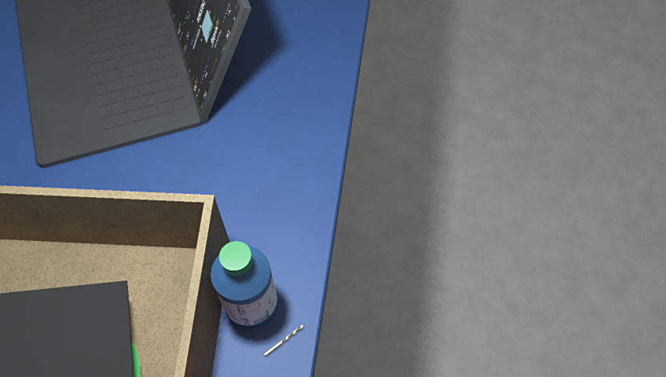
Q1. From the camera, how far is the bottle at 245,285?
[1] 31.4 cm
[2] 65.9 cm
A1. 2

Q2. From the camera, how far is pixel 0,284?
[1] 77.3 cm
[2] 47.6 cm
A2. 1

Q3. From the camera, how far is pixel 51,151?
[1] 179.1 cm
[2] 123.4 cm
[3] 85.0 cm
A3. 3

Q4. From the camera, how far is the laptop at 122,69?
[1] 379.6 cm
[2] 186.2 cm
[3] 91.3 cm
[4] 44.8 cm
A4. 3

